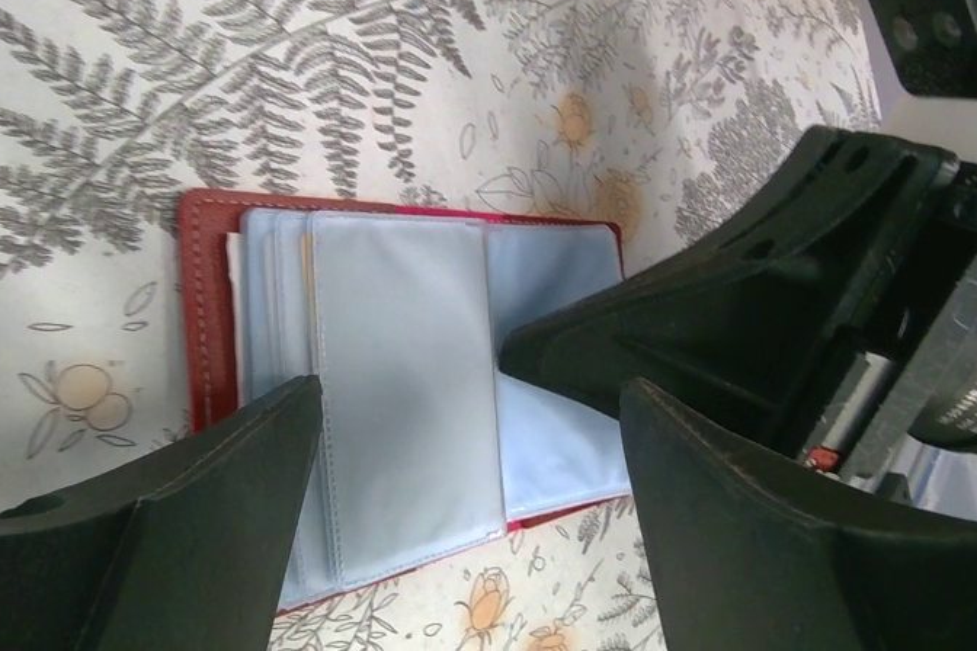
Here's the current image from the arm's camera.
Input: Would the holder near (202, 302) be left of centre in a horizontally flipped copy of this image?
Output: no
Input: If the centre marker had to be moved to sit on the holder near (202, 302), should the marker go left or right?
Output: left
